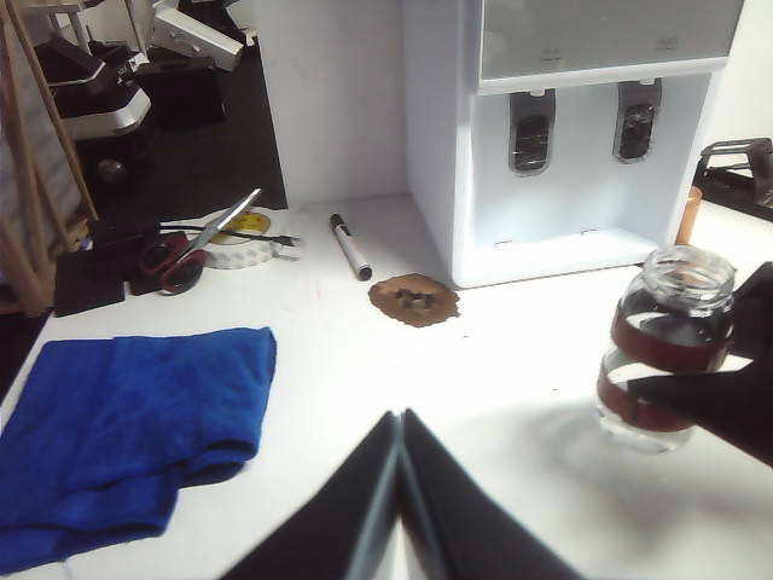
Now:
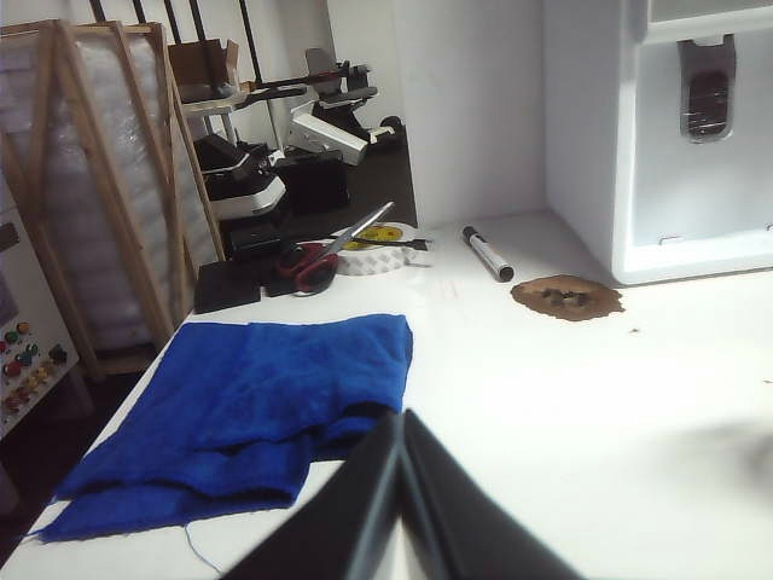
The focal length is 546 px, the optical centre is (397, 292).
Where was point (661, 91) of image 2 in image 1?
[493, 125]
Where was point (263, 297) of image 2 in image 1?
[128, 296]
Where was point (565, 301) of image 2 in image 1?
[414, 303]
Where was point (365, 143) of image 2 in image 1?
[241, 45]
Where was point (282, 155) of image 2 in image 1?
[144, 59]
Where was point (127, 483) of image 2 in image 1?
[5, 524]
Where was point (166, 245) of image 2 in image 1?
[14, 177]
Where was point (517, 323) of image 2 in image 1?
[371, 330]
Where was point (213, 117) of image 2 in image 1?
[59, 15]
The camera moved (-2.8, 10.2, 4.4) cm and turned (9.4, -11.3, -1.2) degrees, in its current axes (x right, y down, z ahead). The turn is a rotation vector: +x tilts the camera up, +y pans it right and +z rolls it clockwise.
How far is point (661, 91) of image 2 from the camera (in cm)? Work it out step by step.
Match in image 1: (493, 125)
Lens distortion: small
Corrected for the turn = (493, 125) rotated by (-9.4, 11.3, 1.2) degrees = (607, 216)
Disparity in y = 216 − 91 = 125 px
Pixels from centre = 216 − 292 = -76 px
Depth = (focal length × move down − pixels from centre × move ahead) / disparity = (546 × 10.2 − (-76) × 4.4) / 125 = (5569.2 − (-334.4)) / 125 = 5903.6 / 125 = 47.2 cm
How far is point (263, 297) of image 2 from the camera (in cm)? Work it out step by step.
Match in image 1: (128, 296)
Lens distortion: small
Corrected for the turn = (128, 296) rotated by (-9.4, 11.3, 1.2) degrees = (248, 379)
Disparity in y = 379 − 297 = 82 px
Pixels from centre = 379 − 292 = 87 px
Depth = (focal length × move down − pixels from centre × move ahead) / disparity = (546 × 10.2 − 87 × 4.4) / 82 = (5569.2 − 382.8) / 82 = 5186.4 / 82 = 63.2 cm
